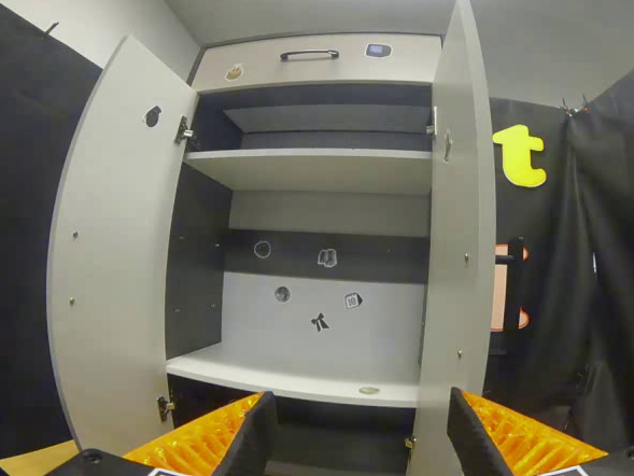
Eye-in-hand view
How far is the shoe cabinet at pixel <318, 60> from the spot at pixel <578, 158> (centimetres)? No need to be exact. The distance is about 89 cm.
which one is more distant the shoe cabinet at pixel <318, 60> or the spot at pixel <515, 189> The spot at pixel <515, 189> lies farther out.
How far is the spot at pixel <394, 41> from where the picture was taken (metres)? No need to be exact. Looks like 0.57 m.
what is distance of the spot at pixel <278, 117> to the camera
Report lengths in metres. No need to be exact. Looks like 0.75 m.
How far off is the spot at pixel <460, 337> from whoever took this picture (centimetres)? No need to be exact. About 27 cm from the camera.
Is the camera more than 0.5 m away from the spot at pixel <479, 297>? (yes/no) No
